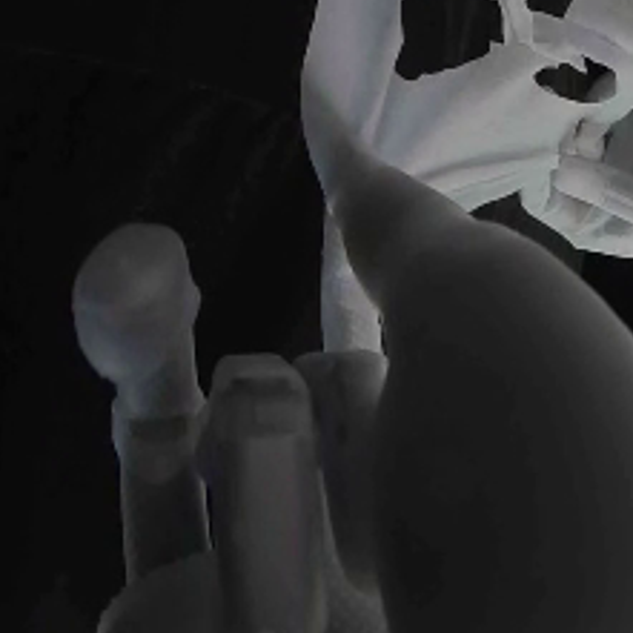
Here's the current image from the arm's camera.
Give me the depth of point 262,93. 47 centimetres.
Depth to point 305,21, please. 48 centimetres.
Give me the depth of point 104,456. 41 centimetres.
